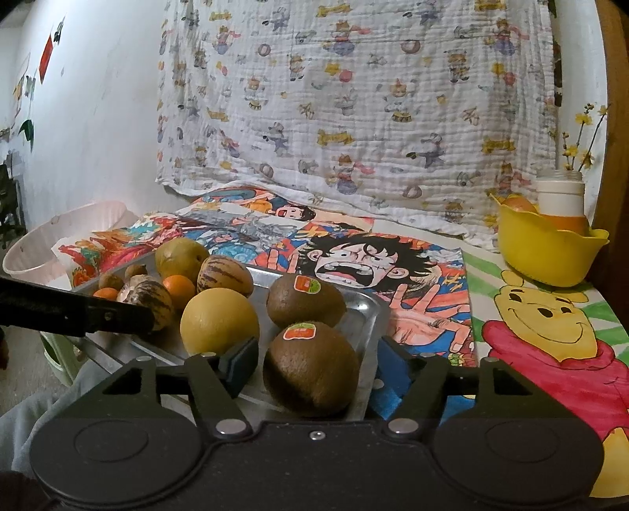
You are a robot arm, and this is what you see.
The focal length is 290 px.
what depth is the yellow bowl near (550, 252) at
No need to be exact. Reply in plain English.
In this image, the depth of the yellow bowl near (550, 252) is roughly 30cm.

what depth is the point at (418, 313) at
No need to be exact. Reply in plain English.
In this image, the depth of the point at (418, 313) is roughly 27cm.

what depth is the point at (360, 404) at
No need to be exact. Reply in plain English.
In this image, the depth of the point at (360, 404) is roughly 16cm.

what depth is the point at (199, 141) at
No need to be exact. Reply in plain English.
In this image, the depth of the point at (199, 141) is roughly 67cm.

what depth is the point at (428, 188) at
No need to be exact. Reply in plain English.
In this image, the depth of the point at (428, 188) is roughly 50cm.

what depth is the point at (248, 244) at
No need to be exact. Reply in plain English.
In this image, the depth of the point at (248, 244) is roughly 41cm.

